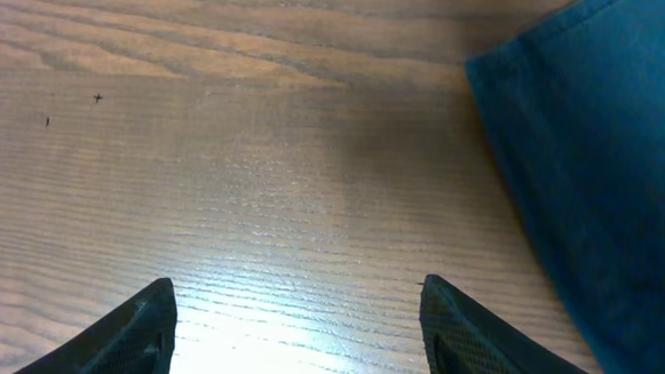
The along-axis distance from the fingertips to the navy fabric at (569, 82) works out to 0.14 meters.
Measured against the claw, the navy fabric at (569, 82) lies right.
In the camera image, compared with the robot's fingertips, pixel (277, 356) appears lower.
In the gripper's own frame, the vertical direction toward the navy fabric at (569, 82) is up.
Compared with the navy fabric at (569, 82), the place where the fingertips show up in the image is lower.
